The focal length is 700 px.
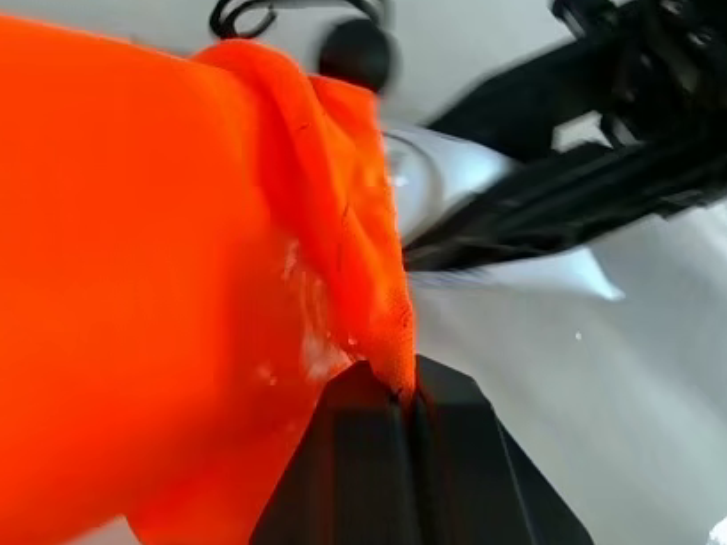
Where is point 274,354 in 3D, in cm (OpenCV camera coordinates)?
(-1.2, 1.2, 9.8)

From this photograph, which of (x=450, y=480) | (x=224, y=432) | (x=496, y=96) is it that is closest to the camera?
(x=450, y=480)

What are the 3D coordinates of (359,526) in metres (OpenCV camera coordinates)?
(0.000, 0.023, 0.061)

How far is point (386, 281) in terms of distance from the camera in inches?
3.45

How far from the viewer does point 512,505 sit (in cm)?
6.4

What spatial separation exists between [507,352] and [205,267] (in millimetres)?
166

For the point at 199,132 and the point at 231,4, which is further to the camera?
the point at 231,4

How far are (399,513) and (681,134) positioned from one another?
139mm

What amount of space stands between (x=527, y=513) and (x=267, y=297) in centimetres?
5.1

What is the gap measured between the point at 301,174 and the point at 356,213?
1.3 centimetres

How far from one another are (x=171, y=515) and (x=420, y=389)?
45 mm

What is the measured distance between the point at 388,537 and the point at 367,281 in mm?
35

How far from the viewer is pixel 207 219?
101mm

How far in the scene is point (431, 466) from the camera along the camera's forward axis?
0.07 meters

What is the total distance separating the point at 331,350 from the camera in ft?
0.32

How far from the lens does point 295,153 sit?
103 millimetres

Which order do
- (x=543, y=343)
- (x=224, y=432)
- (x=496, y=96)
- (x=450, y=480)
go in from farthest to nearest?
(x=543, y=343) → (x=496, y=96) → (x=224, y=432) → (x=450, y=480)

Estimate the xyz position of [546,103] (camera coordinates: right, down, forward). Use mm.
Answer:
(48, -44, 191)

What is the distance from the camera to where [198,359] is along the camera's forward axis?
97 mm

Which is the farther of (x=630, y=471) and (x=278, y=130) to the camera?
(x=630, y=471)

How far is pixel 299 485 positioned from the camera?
0.07m

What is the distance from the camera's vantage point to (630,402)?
0.897 feet
